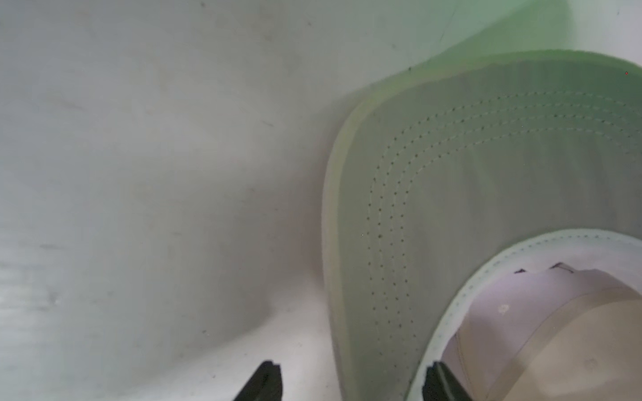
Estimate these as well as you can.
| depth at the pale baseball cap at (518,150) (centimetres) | 10.1 |
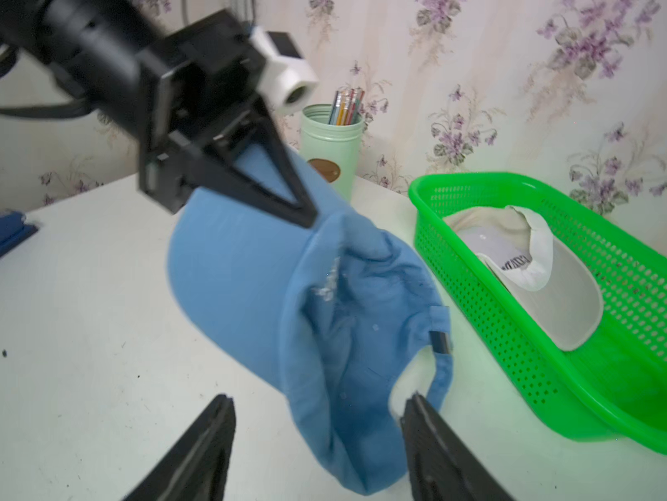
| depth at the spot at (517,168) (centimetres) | 52.1 |
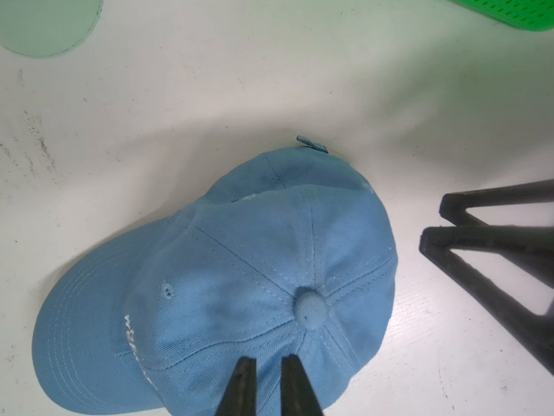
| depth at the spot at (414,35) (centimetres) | 25.8 |
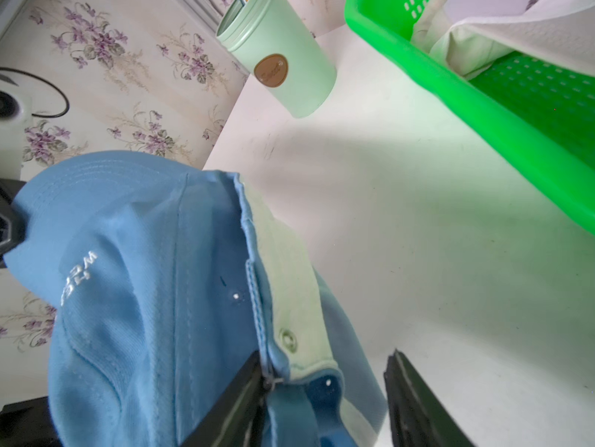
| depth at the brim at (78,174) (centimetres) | 19.8 |
